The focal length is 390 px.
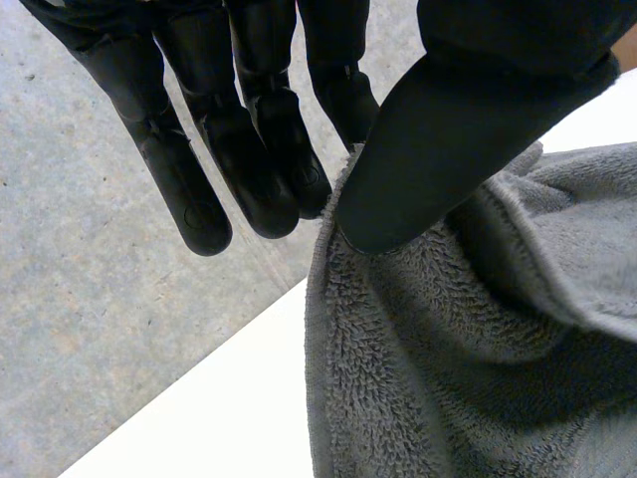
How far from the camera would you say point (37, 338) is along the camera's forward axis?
540mm

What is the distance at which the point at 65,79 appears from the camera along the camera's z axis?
574 mm

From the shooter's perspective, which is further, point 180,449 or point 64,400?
point 64,400

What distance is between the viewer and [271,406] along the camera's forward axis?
0.420 metres

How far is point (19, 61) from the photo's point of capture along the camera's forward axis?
552 millimetres

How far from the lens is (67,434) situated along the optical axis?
547 mm

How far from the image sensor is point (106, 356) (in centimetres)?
57.3

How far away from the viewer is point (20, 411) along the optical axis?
0.527m

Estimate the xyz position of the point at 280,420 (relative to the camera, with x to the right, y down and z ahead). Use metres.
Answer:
(-0.040, 0.180, 0.393)

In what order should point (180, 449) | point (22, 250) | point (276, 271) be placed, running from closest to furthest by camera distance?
1. point (180, 449)
2. point (22, 250)
3. point (276, 271)

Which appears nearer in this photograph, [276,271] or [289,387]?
[289,387]

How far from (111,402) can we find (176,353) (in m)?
0.111

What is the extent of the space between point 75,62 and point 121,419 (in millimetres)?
539

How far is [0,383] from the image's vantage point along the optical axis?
1.706 ft

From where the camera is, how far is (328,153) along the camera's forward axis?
0.750 meters

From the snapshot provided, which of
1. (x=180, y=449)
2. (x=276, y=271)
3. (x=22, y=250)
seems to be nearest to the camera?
(x=180, y=449)

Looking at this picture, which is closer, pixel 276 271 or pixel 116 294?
pixel 116 294

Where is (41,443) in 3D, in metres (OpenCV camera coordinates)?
(-0.384, 0.278, 0.534)

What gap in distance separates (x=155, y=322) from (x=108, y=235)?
149mm

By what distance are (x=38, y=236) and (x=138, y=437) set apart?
1.024 feet

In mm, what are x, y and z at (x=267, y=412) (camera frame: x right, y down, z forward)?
(-56, 181, 414)

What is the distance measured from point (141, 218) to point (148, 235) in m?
0.028

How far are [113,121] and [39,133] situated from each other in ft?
0.328
